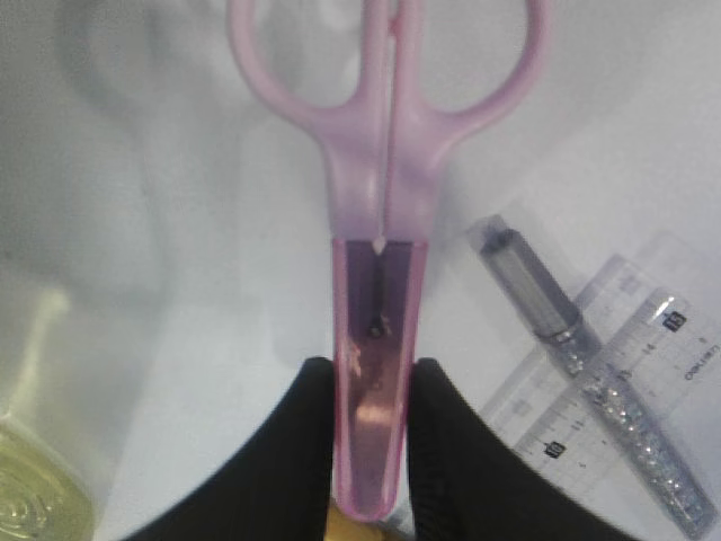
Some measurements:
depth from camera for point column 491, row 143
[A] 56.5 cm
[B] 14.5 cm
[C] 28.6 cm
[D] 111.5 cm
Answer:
B
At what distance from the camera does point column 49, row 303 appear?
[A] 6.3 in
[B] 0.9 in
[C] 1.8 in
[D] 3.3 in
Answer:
A
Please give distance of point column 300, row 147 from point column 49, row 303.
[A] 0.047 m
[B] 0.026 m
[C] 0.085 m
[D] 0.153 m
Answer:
C
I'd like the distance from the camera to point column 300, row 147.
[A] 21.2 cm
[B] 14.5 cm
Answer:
B
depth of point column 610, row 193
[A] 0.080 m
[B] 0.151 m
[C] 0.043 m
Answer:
B
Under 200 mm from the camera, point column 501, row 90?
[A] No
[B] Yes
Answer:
B
